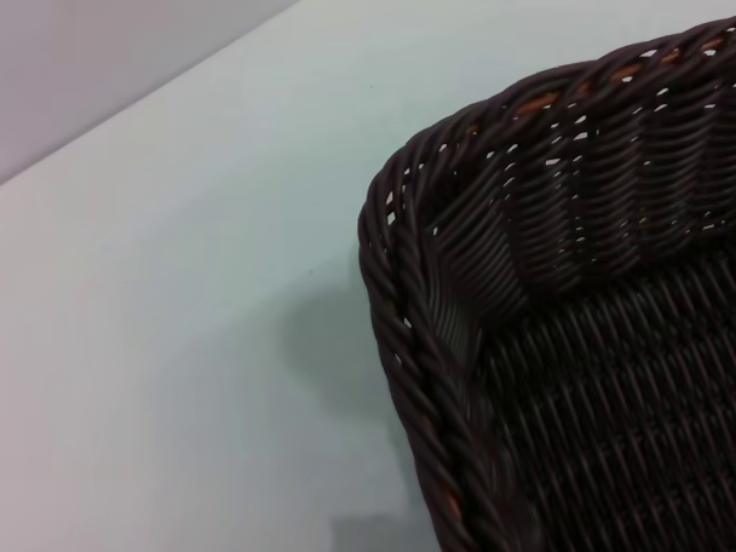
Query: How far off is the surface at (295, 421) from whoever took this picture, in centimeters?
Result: Maybe 30.5 centimeters.
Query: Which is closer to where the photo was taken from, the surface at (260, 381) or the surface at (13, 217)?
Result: The surface at (260, 381), I think.
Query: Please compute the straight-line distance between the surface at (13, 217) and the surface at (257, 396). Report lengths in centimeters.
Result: The distance is about 16.0 centimeters.
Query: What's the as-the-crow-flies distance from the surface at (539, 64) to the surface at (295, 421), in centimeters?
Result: It comes to 20.1 centimeters.
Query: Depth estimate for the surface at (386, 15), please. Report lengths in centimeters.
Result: It's 37.8 centimeters away.
